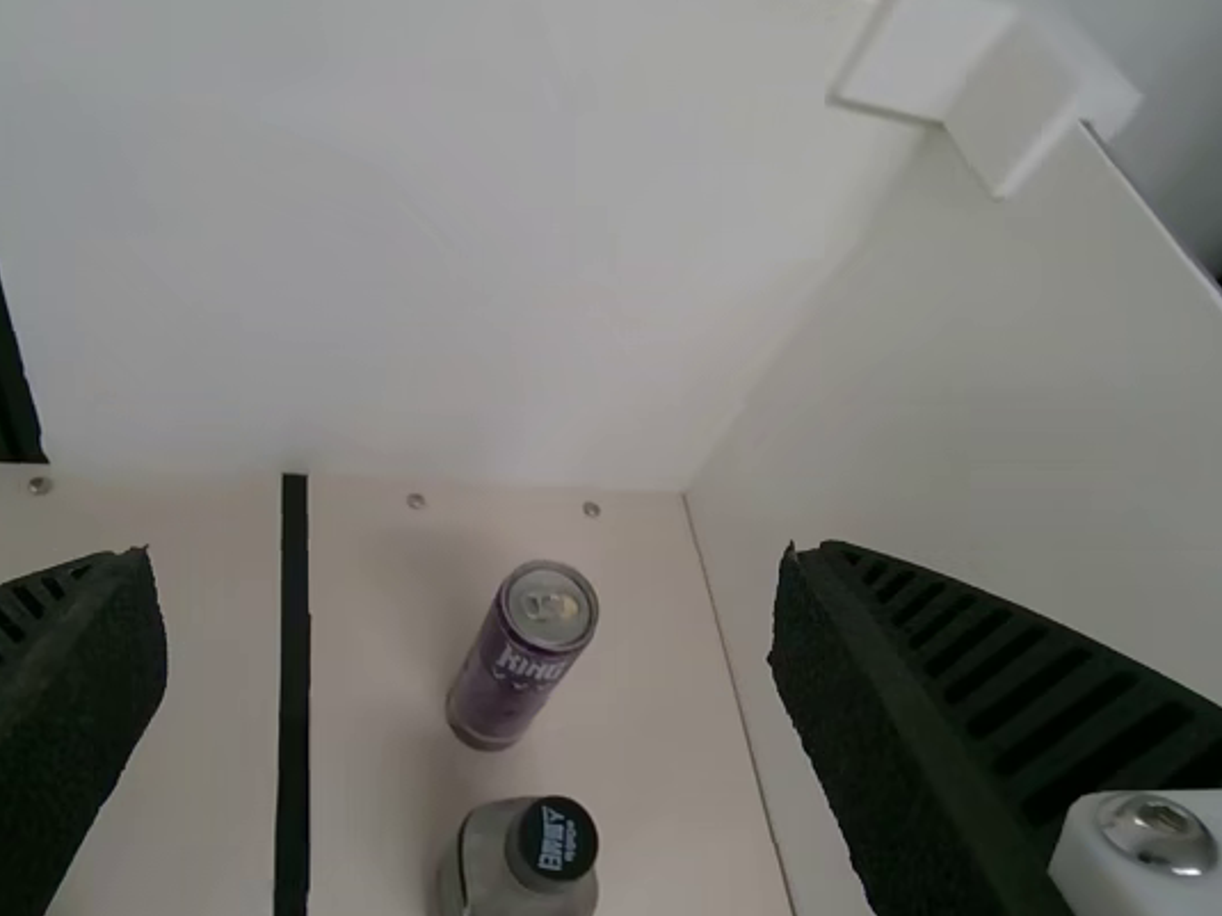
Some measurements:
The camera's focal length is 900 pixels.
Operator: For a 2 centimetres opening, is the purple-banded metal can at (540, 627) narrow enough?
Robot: nope
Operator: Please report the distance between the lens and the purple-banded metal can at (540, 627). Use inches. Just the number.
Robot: 18.5
